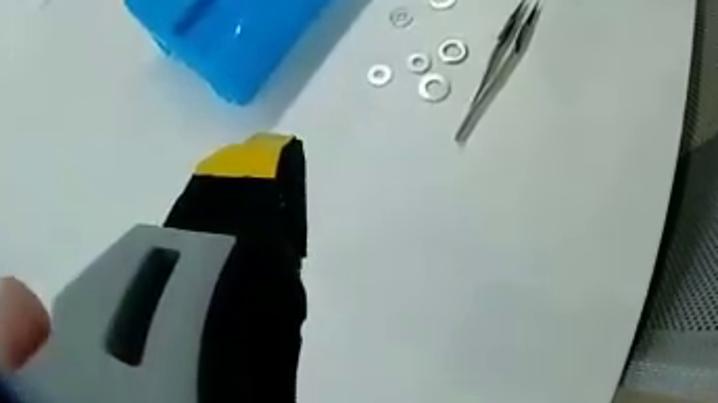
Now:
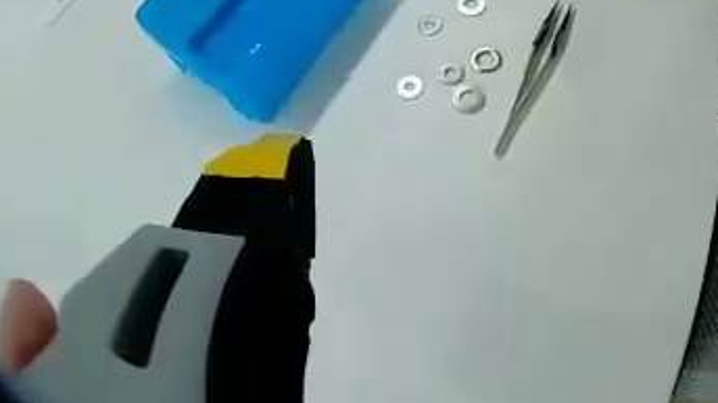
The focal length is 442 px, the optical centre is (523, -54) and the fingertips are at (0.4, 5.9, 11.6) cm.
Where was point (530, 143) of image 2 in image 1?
[493, 134]
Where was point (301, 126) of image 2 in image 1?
[278, 110]
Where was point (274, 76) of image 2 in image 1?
[253, 61]
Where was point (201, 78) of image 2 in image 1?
[184, 61]
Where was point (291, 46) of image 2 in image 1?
[269, 33]
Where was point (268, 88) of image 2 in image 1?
[246, 73]
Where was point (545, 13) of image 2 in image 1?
[512, 8]
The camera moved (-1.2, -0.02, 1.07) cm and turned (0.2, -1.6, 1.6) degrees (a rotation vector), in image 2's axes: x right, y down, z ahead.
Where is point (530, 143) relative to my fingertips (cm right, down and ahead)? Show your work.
Same point in image 1: (493, 134)
Lens distortion: too large to triangulate
Depth ≈ 22.8 cm
Right of the camera ≈ 0.4 cm
Down from the camera ≈ 10.9 cm
From the fingertips = (right, down, depth) − fingertips = (0.4, 10.9, 22.8) − (0.4, 5.9, 11.6) = (0.0, 5.0, 11.2) cm
Between the fingers? no
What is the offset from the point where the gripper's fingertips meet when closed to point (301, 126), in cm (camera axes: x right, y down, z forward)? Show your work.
Same point in image 1: (278, 110)
Lens distortion: too large to triangulate
Depth ≈ 22.4 cm
Right of the camera ≈ -13.3 cm
Down from the camera ≈ 10.7 cm
From the fingertips = (right, down, depth) − fingertips = (-13.3, 10.7, 22.4) − (0.4, 5.9, 11.6) = (-13.7, 4.8, 10.8) cm
Between the fingers? no
